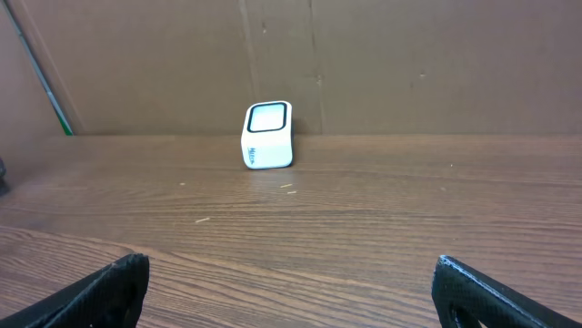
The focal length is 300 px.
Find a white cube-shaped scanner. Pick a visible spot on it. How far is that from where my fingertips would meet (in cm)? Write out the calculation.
Where the fingertips would meet: at (287, 271), depth ~ 9.5 cm
White cube-shaped scanner: at (265, 140), depth ~ 51.6 cm
Ahead = object depth - fingertip depth = 51.6 - 9.5 = 42.1 cm
Right of the fingertips ~ -3.9 cm
Down from the fingertips ~ -7.3 cm
Straight-line distance = sqrt(ahead**2 + right**2 + down**2) = sqrt(42.1**2 + (-3.9)**2 + (-7.3)**2) = 42.9 cm
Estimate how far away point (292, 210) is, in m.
0.419
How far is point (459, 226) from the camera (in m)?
0.346
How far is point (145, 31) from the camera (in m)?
0.686
